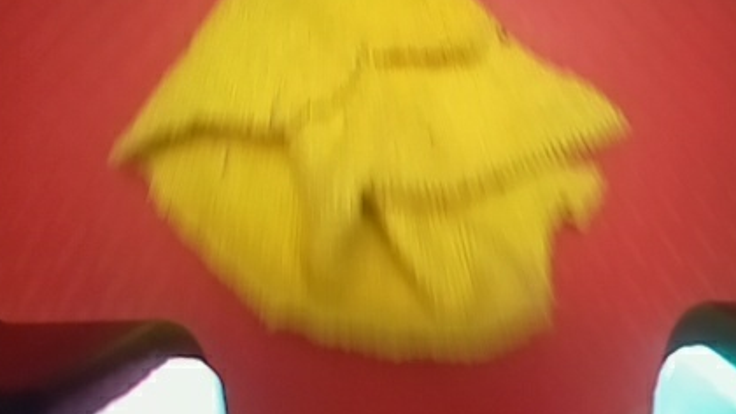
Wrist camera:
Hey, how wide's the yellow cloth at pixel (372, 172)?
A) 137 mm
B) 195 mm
A
